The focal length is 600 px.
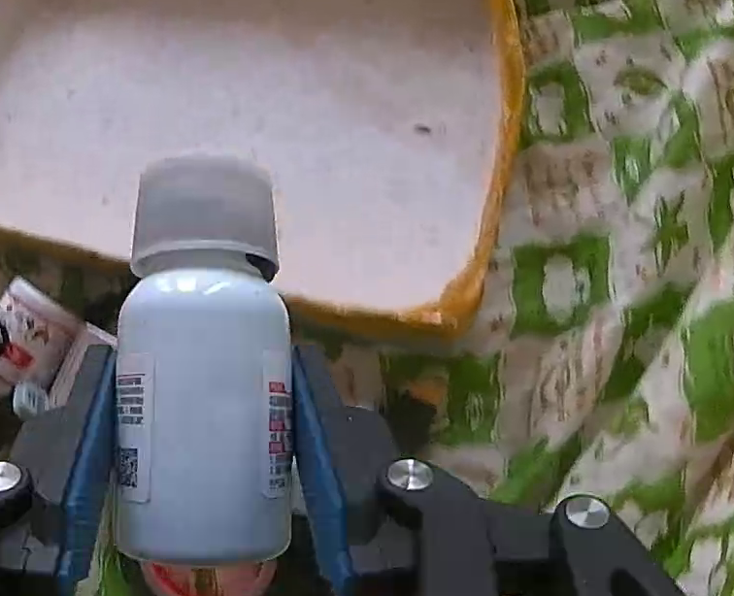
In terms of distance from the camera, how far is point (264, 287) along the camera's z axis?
108 millimetres

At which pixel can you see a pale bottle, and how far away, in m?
[203, 407], 0.098 m

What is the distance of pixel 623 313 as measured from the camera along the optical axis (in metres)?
0.183

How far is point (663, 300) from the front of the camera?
191 mm

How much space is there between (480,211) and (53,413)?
17.2 centimetres

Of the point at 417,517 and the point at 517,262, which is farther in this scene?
the point at 517,262

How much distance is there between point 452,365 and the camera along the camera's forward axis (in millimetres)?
211

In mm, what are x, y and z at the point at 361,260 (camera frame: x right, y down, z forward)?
(-2, -14, 222)

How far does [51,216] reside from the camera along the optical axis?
0.787 ft

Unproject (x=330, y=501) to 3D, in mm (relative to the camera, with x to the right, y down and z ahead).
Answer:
(-4, 30, 84)

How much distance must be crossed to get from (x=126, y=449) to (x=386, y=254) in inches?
5.55

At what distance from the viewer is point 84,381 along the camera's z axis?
0.318 ft

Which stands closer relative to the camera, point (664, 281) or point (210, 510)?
point (210, 510)

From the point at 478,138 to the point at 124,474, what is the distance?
0.187m

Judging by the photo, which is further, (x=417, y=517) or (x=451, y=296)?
(x=451, y=296)

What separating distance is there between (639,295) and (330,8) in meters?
0.191

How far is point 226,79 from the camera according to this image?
25.8cm

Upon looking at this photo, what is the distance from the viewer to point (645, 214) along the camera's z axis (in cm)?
18.7
